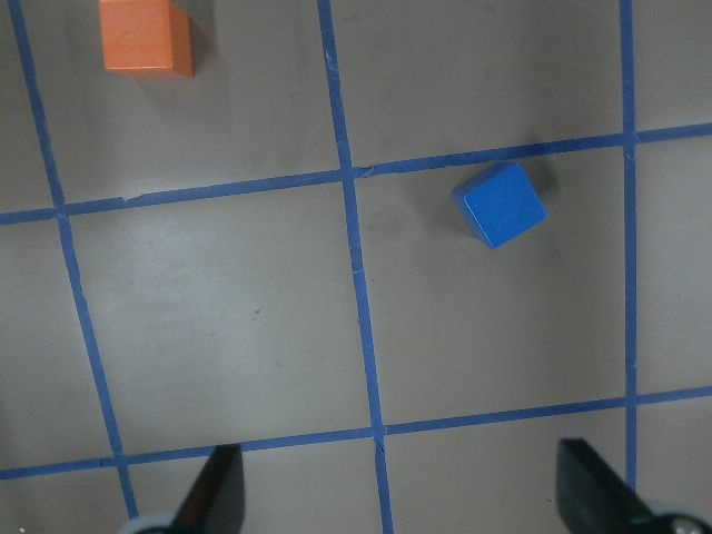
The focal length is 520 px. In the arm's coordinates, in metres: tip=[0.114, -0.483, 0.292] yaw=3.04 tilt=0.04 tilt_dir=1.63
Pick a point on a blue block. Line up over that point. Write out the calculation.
Blue block: pixel (501, 205)
Going straight down, the gripper lands at: (370, 283)
Error right in the picture: about 0.099 m
Error up in the picture: about 0.067 m
Picture right, in the arm's axes = (cos(yaw), sin(yaw)) = (cos(3.04), sin(3.04)) = (-0.995, 0.101)
Picture up, in the arm's axes = (-sin(yaw), cos(yaw)) = (-0.101, -0.995)
Move = error right * picture right + error up * picture up = 0.099 * (-0.995, 0.101) + 0.067 * (-0.101, -0.995) = (-0.105, -0.057) m
Goal = tip + move = (0.114, -0.483) + (-0.105, -0.057) = (0.009, -0.540) m
Distance to move = sqrt((-0.105)^2 + (-0.057)^2) = 0.119 m
Lined up to begin with (within 0.02 m)? 0.119 >= 0.02, so no
